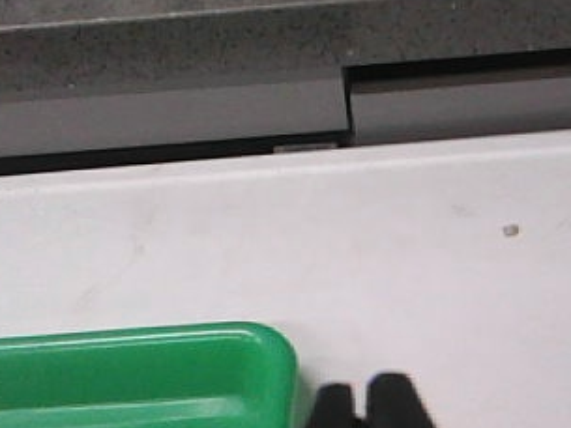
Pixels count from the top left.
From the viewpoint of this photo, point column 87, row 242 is 51.8 cm away.
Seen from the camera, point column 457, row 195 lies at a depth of 50.6 cm.
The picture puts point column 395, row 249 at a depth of 47.6 cm.
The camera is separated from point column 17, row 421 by 41.8 cm.
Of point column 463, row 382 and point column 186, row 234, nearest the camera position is point column 463, row 382.
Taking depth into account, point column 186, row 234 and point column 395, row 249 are 11.7 cm apart.
